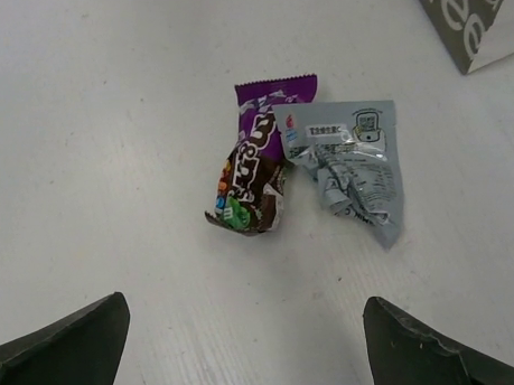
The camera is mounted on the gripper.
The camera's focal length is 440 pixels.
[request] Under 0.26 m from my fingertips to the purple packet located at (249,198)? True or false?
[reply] True.
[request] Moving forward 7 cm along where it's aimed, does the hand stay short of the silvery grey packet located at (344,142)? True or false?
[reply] True.
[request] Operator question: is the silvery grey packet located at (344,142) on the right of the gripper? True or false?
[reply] True.
